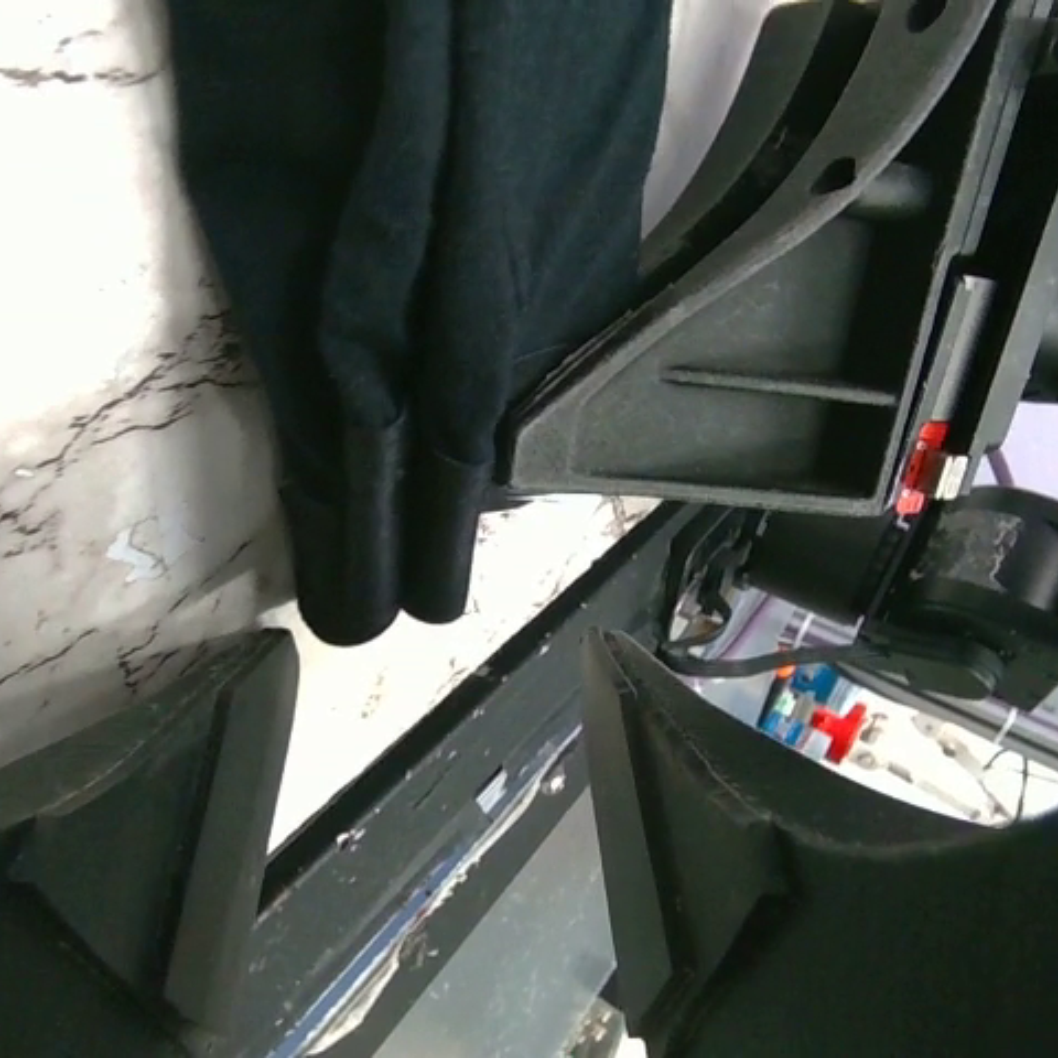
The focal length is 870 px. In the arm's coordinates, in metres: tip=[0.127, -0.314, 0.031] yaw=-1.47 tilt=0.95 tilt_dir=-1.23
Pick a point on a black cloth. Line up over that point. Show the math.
Black cloth: pixel (413, 175)
Going straight down, the gripper lands at: (327, 593)
Offset right in the image ≈ -0.005 m, after correcting for the viewing angle (in raw pixels, the point is right of the landing spot)
Offset up in the image ≈ 0.081 m
Image right, in the arm's axes = (cos(yaw), sin(yaw)) = (cos(-1.47), sin(-1.47)) = (0.101, -0.995)
Image up, in the arm's axes = (-sin(yaw), cos(yaw)) = (0.995, 0.101)
Move = offset right · image right + offset up · image up = -0.005 · (0.101, -0.995) + 0.081 · (0.995, 0.101) = (0.080, 0.013) m
Goal = tip + move = (0.127, -0.314) + (0.080, 0.013) = (0.207, -0.301) m
Length of the move = √(0.080² + 0.013²) = 0.081 m
Already lined up (within 0.02 m)? 0.081 ≥ 0.02, so no
